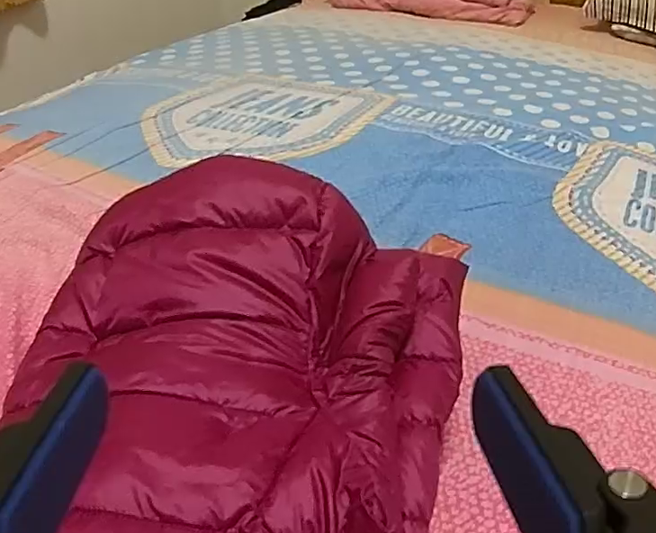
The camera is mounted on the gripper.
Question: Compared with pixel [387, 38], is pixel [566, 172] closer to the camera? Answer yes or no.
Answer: yes

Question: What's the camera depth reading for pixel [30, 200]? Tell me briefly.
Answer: About 54.3 cm.

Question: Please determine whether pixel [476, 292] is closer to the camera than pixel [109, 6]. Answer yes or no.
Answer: yes

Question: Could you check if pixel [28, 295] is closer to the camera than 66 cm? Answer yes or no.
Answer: yes

